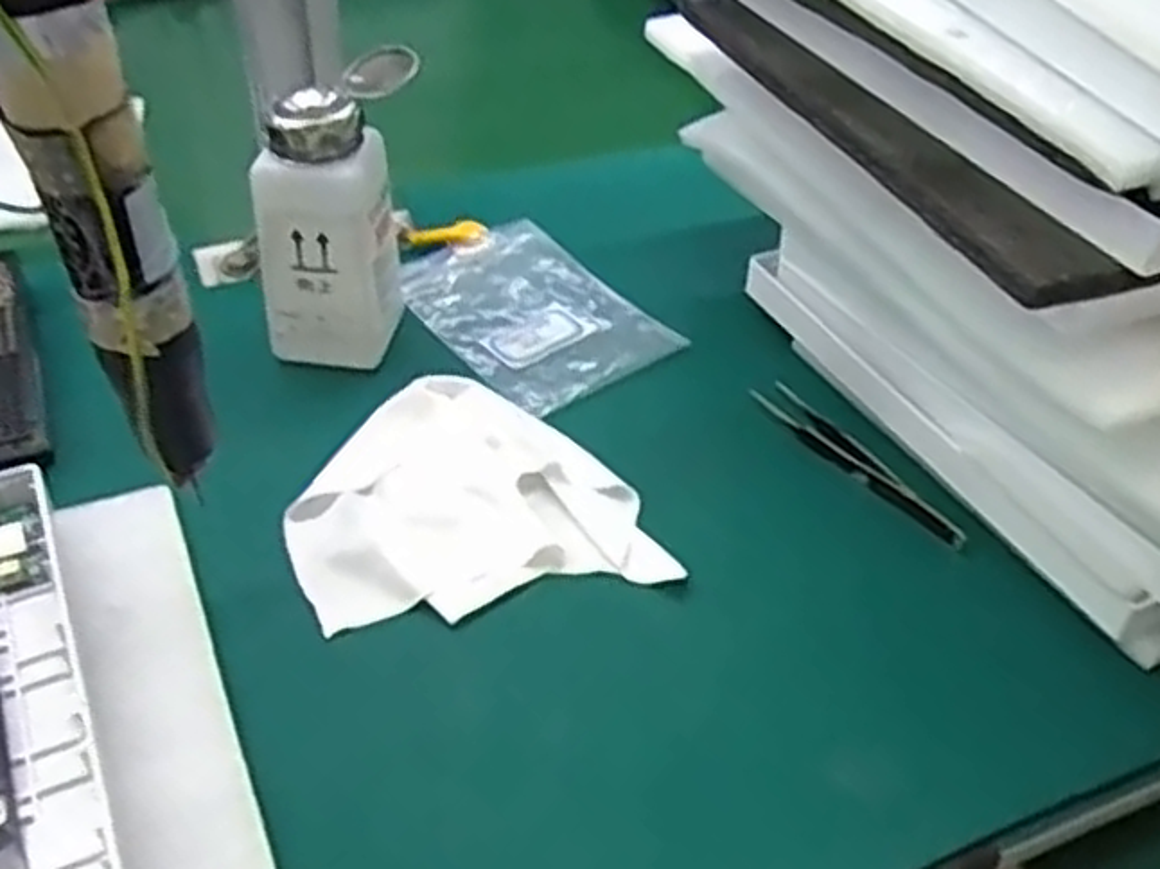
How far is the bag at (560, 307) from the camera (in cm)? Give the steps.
Opposite edges: (402, 266), (688, 345)
Real span across the view ≈ 14.8 cm
Span in the image = √((688 − 402)² + (345 − 266)²) = 297 px
Focal length ≈ 1180 px
Depth = focal length × real span / span in the image = 1180 × 14.8 / 297 = 58.8 cm
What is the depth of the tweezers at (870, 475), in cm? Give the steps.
Opposite edges: (755, 389), (962, 548)
Real span across the view ≈ 11.5 cm
Span in the image = √((962 − 755)² + (548 − 389)²) = 261 px
Depth = focal length × real span / span in the image = 1180 × 11.5 / 261 = 52.0 cm
